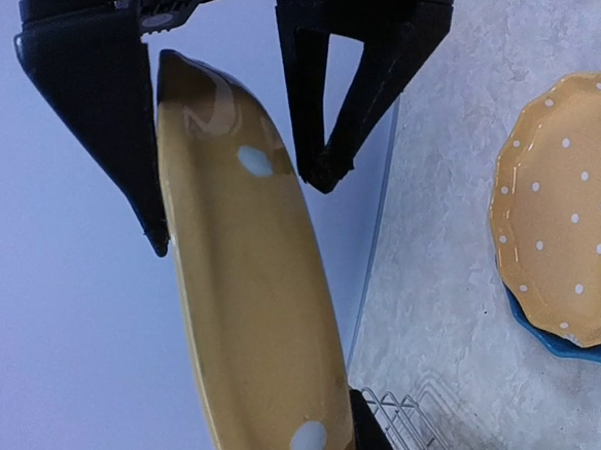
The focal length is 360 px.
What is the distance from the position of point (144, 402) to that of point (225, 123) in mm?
509

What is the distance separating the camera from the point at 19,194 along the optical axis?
38.7cm

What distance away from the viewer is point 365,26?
92 mm

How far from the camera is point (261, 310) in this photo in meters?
0.065

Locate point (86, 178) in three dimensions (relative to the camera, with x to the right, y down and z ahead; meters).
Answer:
(-0.282, -0.062, 0.422)

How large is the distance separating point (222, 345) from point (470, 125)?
0.403m

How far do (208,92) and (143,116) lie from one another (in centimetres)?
1.9

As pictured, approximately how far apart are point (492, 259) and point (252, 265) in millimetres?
320

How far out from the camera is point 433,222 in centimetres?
41.7

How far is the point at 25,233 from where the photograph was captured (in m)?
0.392

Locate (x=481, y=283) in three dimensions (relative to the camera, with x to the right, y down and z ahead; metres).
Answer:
(0.179, 0.058, 0.328)

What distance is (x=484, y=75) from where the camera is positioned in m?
0.364

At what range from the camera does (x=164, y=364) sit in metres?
0.460

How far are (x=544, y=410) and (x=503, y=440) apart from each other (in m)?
0.051

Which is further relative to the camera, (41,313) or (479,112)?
(41,313)

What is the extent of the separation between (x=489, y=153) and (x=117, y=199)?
452 mm

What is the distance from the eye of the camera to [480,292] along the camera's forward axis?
32.7 cm

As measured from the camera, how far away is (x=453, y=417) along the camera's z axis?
0.314 m

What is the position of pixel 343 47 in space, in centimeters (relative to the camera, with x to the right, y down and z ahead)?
(7.0, -29.1, 54.6)

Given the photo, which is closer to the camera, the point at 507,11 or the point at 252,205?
the point at 252,205

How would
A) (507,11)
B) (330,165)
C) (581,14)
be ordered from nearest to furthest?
(330,165)
(581,14)
(507,11)

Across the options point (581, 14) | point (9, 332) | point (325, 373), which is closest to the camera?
point (325, 373)

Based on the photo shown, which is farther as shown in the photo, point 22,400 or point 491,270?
point 22,400
